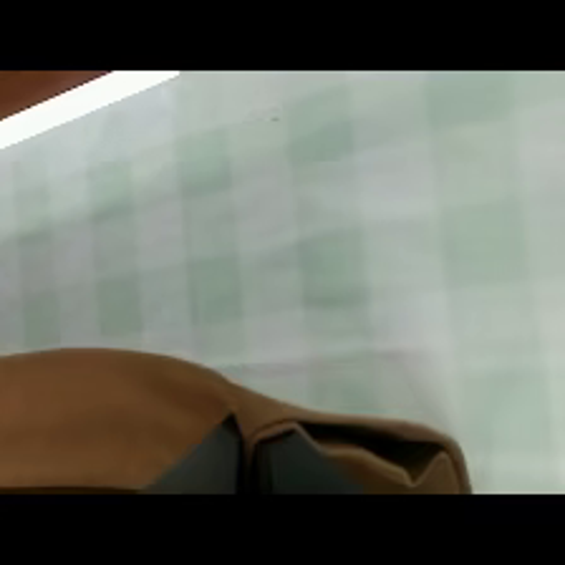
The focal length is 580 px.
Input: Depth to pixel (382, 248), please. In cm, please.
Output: The depth is 31.5 cm.
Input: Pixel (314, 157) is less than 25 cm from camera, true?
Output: No.
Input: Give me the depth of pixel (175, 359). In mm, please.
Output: It's about 374 mm away.
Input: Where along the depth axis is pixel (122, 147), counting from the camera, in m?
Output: Looks like 0.411 m.
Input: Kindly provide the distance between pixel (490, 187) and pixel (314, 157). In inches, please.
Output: The distance is about 3.9 in.
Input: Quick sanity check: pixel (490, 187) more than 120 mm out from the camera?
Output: Yes.
